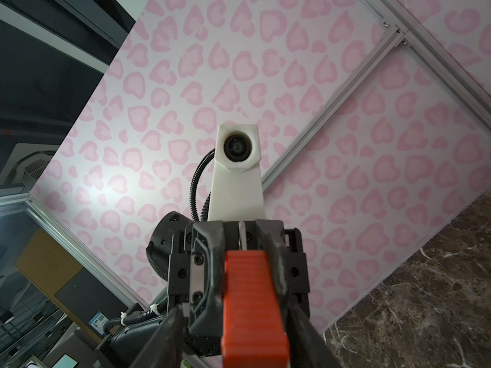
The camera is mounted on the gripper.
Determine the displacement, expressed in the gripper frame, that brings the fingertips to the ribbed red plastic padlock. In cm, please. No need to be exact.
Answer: 1 right / 2 up / 1 back
